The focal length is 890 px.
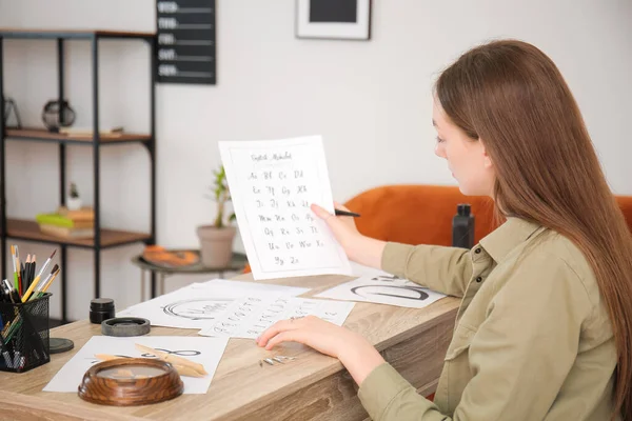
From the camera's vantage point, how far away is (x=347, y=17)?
140 inches

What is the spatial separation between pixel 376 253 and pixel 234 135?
1.92 m

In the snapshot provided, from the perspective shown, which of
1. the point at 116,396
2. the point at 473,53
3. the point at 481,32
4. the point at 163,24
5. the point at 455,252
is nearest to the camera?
the point at 116,396

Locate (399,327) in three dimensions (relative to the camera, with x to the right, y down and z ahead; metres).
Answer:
(0.17, 0.24, 1.83)

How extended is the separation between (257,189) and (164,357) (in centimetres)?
64

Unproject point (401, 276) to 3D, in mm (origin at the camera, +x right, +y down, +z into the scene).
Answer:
(211, 162, 2189)

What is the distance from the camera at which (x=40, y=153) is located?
4.55m

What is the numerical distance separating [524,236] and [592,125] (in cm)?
181

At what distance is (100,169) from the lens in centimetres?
437

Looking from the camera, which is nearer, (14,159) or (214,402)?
(214,402)

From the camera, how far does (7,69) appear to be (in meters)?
4.61

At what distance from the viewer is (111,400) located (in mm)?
1298

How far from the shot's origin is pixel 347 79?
12.0 ft

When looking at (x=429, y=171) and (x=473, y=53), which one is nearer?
(x=473, y=53)

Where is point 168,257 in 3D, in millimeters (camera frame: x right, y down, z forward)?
(-644, 204, 3873)

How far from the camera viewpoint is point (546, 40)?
320 centimetres

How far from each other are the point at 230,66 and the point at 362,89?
0.67m

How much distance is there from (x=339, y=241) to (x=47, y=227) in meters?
2.40

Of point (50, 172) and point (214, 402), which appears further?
point (50, 172)

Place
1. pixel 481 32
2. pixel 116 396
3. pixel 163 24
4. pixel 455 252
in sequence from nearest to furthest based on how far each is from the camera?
pixel 116 396
pixel 455 252
pixel 481 32
pixel 163 24

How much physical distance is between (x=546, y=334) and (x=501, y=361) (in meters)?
0.08

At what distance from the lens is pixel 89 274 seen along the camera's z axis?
4.53 meters

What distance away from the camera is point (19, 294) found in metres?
1.50
